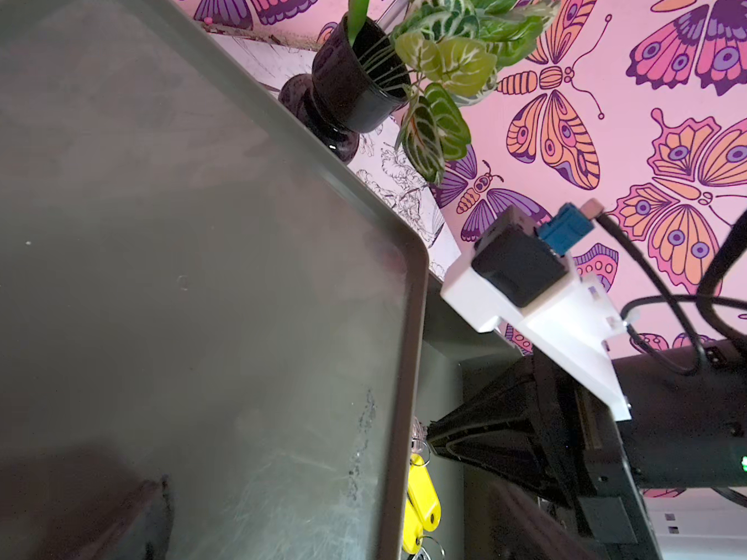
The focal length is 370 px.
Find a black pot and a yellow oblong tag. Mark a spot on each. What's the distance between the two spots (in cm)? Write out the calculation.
Black pot: pixel (334, 99), depth ≈ 35.6 cm
Yellow oblong tag: pixel (422, 497), depth ≈ 23.4 cm
Difference across the image ≈ 30.0 cm
Depth difference = 35.6 − 23.4 = 12.2 cm
Distance = √(difference across the image² + depth difference²) = √(30.0² + 12.2²) = 32.4 cm
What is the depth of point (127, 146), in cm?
13.0
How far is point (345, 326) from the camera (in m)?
0.17
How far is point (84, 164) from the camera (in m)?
0.12
